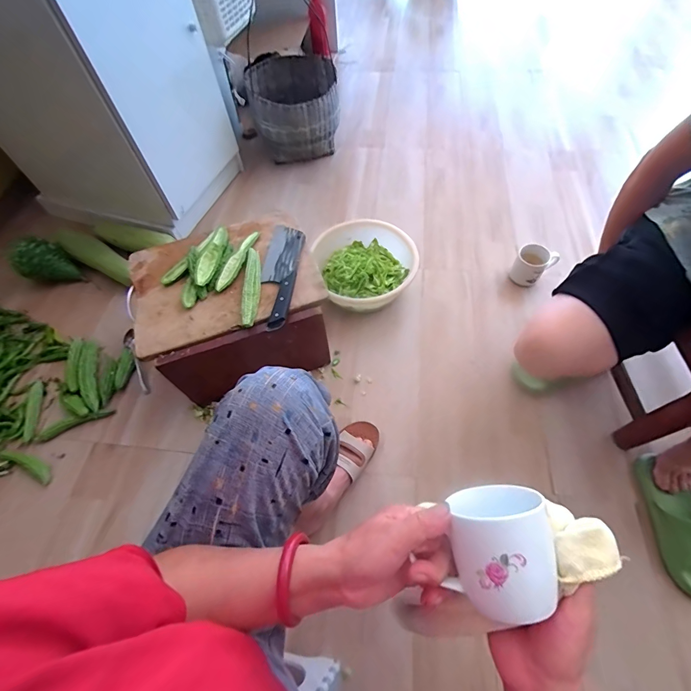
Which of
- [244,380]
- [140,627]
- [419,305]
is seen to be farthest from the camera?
[419,305]

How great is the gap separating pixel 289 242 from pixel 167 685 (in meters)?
0.724

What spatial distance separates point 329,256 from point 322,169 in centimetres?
44.1

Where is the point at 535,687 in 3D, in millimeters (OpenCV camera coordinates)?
(145, 261, 279)

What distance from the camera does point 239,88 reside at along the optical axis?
4.685 feet

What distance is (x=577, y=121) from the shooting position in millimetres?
1493

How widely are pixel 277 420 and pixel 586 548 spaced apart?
293 millimetres

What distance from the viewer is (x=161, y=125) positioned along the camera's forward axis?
1028 millimetres

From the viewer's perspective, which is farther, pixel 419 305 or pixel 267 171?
pixel 267 171

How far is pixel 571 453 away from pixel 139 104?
4.316 feet

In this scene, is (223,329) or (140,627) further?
(223,329)

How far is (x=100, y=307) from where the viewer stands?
107.0cm

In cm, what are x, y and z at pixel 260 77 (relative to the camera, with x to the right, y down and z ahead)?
(-29.1, -91.7, 125.0)

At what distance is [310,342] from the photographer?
2.726 feet

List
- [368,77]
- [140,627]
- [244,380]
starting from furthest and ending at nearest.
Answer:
[368,77]
[244,380]
[140,627]

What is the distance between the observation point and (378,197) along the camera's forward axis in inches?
47.95

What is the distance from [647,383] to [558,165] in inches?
30.96

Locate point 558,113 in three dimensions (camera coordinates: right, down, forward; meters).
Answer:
(0.867, -0.946, 1.487)

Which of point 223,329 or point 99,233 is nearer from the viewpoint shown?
point 223,329

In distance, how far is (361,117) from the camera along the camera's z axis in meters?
1.428

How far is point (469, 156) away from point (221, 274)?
39.96 inches

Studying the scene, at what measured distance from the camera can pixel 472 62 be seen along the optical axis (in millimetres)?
1619

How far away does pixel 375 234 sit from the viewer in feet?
3.467
